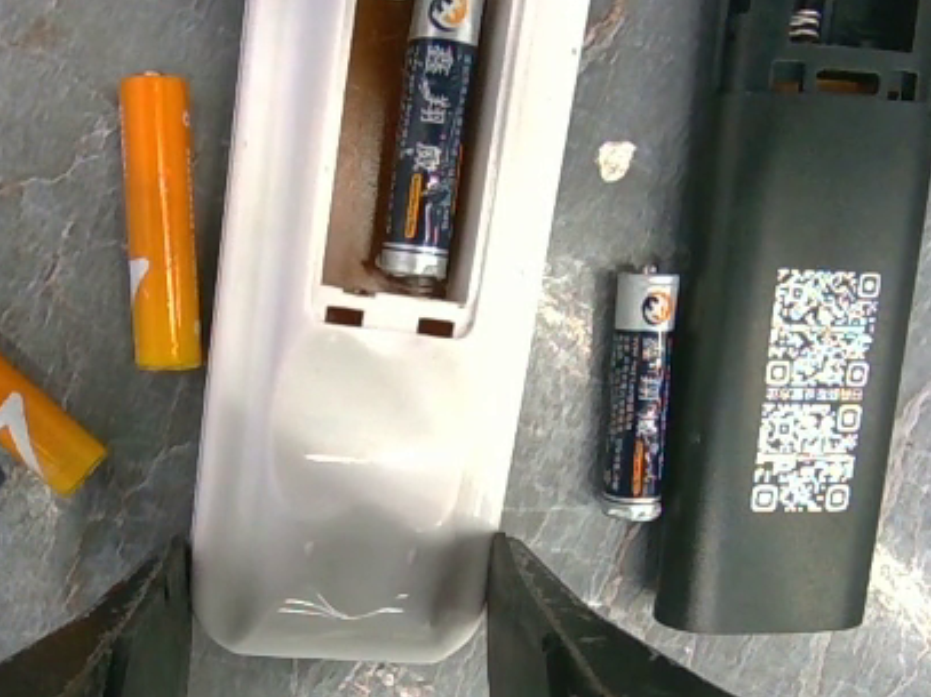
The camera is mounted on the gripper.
measured depth of the white remote control @ (364, 449) (inches): 5
gap fingertips the black remote @ (799, 311) (inches): 3
